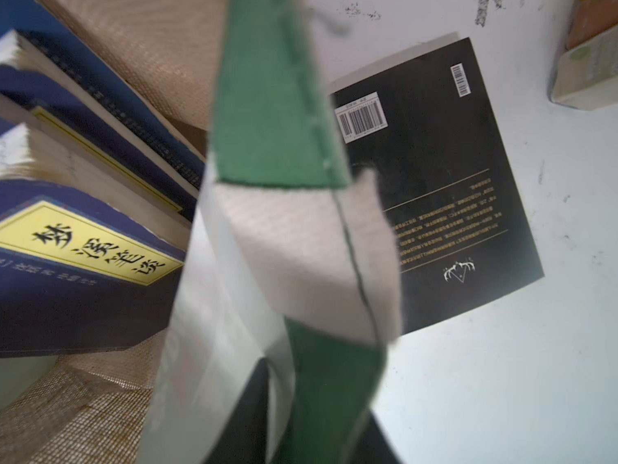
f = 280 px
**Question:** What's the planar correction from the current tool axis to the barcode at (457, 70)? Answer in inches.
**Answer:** Move the gripper 5.2 inches right and 3.4 inches up.

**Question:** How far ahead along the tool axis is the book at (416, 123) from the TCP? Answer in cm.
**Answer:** About 18.3 centimetres.

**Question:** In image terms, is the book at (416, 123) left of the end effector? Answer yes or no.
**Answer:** No.

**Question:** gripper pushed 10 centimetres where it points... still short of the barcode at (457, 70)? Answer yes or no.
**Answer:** Yes.

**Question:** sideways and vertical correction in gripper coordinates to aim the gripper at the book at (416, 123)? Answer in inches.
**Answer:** The alignment correction needed for the book at (416, 123) in the gripper's own frame is 3.8 inches right and 1.9 inches up.

